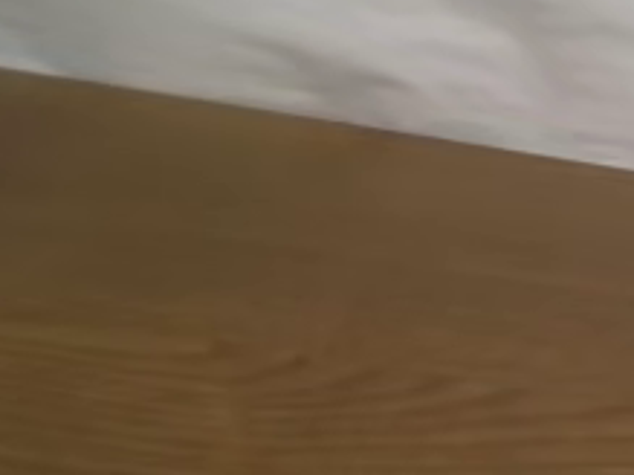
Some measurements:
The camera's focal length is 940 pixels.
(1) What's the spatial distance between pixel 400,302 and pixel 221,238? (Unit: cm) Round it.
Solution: 10
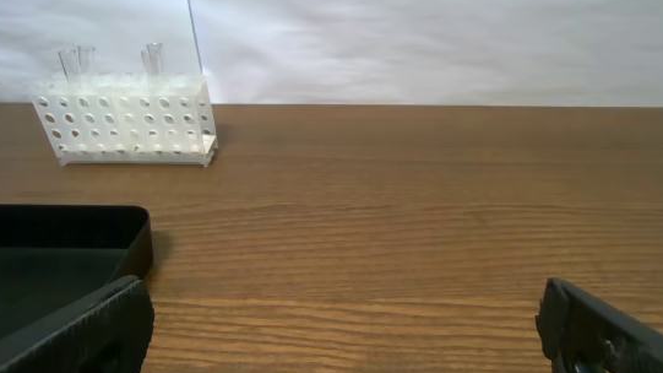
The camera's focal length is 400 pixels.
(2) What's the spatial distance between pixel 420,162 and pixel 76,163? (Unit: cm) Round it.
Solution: 41
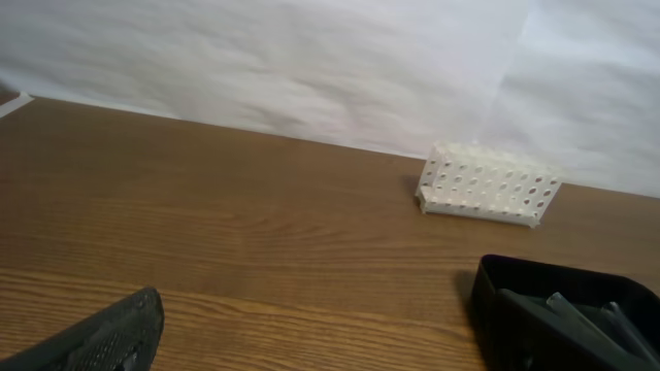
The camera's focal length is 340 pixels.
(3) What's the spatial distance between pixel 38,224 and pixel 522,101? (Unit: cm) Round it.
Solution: 72
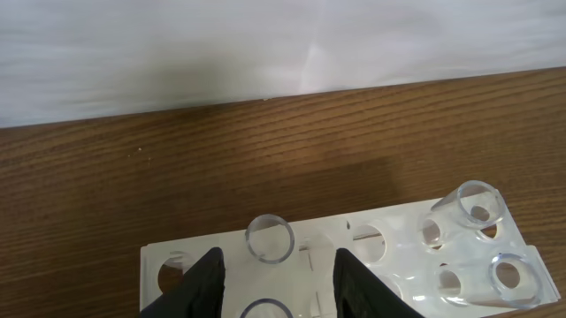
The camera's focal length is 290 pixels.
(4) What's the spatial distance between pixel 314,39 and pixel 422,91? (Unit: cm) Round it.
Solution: 14
